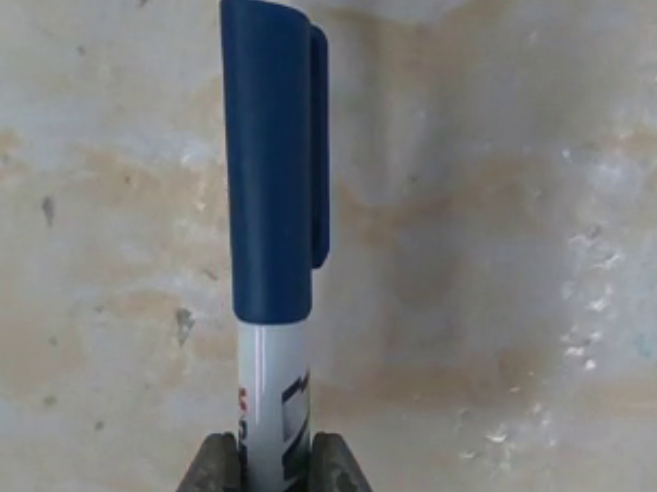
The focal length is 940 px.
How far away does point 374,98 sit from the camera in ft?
0.478

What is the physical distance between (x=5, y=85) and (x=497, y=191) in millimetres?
81

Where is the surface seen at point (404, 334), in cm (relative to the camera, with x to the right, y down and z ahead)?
(1.3, 1.5, 15.6)

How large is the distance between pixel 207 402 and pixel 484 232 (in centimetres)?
5.8

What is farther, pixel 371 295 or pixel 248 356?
pixel 371 295

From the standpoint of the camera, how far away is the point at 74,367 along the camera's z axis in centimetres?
16.8

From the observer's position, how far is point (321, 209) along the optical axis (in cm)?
13.4

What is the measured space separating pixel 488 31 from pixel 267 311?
5.3 cm

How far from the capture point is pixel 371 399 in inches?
6.34

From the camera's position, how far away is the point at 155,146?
0.153 meters

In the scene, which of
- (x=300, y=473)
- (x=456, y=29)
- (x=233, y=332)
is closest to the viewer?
(x=300, y=473)

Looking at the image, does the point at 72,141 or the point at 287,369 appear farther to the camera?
the point at 72,141

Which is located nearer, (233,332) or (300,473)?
(300,473)

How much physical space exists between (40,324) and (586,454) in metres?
0.098

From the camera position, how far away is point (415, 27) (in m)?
0.142

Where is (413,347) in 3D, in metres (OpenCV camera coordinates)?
(0.014, 0.017, 0.157)

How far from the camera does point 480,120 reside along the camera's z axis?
144mm

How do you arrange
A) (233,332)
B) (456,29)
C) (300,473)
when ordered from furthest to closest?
(233,332) → (456,29) → (300,473)

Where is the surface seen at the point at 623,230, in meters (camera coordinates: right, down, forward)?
(0.045, -0.002, 0.146)

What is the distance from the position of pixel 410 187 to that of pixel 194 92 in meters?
0.037

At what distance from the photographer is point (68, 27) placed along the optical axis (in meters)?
0.150

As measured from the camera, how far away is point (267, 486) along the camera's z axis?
0.379 ft

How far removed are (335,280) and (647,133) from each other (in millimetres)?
53
